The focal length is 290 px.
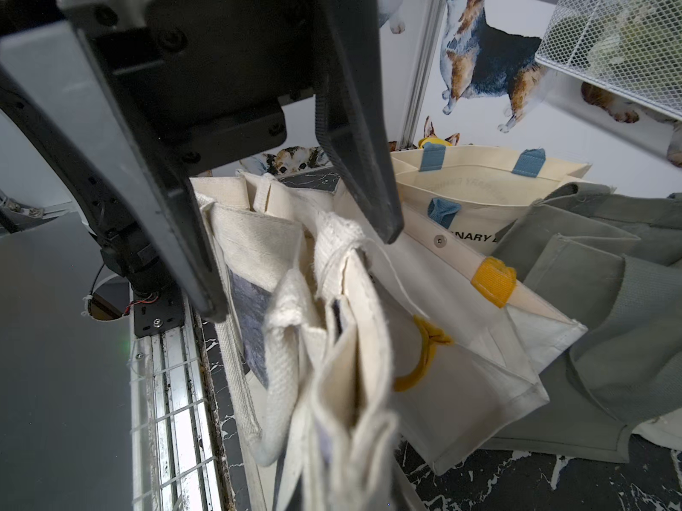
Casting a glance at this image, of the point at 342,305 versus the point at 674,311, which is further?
the point at 674,311

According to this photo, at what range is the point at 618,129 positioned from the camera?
0.48 meters

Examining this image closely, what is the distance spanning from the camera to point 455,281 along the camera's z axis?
0.31 meters

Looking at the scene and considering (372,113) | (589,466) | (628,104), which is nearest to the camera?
(372,113)

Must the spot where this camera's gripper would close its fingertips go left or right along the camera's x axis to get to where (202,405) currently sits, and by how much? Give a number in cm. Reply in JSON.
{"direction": "left", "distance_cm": 19.8}

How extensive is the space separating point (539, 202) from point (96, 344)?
2.057 feet

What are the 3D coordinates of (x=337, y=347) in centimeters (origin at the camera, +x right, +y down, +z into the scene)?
(-0.1, 2.4, 7.9)

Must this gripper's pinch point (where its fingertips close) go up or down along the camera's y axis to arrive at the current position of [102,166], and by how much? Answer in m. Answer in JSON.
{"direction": "up", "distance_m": 0.072}

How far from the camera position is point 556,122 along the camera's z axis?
56.6 centimetres

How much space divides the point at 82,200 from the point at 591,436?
0.72 meters

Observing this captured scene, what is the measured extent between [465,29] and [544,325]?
73.2cm

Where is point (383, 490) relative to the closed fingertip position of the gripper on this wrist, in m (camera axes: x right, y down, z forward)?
(0.005, -0.005, -0.035)

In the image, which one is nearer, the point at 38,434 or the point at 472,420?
the point at 472,420

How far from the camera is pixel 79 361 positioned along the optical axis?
0.44m

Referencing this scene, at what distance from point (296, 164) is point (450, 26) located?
52.0 cm

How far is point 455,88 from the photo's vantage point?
757 mm

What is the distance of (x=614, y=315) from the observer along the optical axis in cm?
22.5

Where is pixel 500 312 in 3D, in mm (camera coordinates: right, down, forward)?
(151, 50, 265)

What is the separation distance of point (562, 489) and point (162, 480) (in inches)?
19.70

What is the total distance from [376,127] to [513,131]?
721 millimetres

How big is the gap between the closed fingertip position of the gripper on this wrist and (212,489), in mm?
363

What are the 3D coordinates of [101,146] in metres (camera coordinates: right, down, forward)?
(-0.057, -0.024, 0.070)

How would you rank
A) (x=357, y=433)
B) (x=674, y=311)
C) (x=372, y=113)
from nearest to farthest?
(x=357, y=433)
(x=372, y=113)
(x=674, y=311)

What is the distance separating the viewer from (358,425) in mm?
67

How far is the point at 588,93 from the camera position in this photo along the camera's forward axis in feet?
1.67

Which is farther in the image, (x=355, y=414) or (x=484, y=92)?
(x=484, y=92)

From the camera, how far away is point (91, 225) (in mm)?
396
